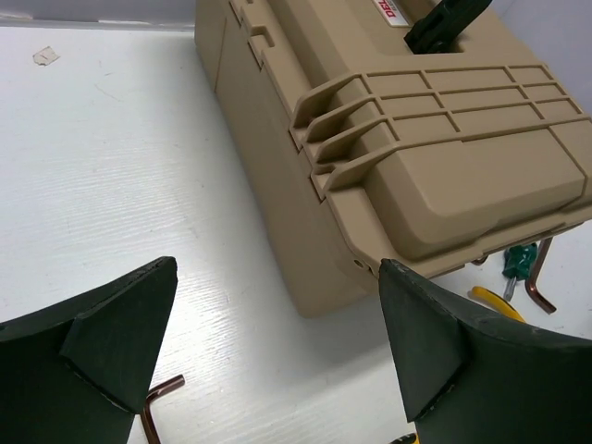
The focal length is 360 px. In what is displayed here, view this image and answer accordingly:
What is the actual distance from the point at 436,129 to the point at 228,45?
0.230 m

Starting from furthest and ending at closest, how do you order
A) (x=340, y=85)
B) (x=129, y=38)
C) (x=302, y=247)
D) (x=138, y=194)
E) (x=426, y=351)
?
(x=129, y=38) → (x=138, y=194) → (x=302, y=247) → (x=340, y=85) → (x=426, y=351)

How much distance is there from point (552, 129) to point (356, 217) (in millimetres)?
165

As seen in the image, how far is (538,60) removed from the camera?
290mm

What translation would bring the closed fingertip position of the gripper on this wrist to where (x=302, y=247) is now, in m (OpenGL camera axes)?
(0.017, -0.002, -0.167)

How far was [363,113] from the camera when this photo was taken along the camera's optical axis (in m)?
0.214

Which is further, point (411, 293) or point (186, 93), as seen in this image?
point (186, 93)

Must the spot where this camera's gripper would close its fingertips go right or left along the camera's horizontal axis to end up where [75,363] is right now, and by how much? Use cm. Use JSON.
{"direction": "left", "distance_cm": 4.3}

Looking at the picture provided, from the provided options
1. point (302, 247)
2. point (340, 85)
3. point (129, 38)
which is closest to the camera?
point (340, 85)

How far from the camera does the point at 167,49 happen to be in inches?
19.17

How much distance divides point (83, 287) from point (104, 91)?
241 mm

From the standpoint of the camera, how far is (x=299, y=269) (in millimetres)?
333

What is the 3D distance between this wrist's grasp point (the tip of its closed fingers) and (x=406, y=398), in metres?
0.067

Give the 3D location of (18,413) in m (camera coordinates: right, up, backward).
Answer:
(-0.050, -0.035, -0.067)

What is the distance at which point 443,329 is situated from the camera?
0.086 metres

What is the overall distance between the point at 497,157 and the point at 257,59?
0.182 metres

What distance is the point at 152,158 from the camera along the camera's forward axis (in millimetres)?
401

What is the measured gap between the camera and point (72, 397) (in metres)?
0.081

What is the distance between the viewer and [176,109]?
1.455 feet

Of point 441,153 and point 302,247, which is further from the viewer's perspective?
point 302,247

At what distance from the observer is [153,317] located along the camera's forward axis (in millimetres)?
127

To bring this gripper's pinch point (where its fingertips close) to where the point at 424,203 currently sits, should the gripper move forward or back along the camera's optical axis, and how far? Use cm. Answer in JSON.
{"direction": "forward", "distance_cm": 4.1}

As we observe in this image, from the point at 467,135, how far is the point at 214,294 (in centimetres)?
25.4

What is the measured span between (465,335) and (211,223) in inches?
13.10

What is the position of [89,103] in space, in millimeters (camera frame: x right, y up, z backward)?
(-229, 140, -412)

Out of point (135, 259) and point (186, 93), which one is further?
point (186, 93)

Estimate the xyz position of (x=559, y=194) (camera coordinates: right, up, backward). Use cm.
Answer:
(17.4, 2.0, -23.1)
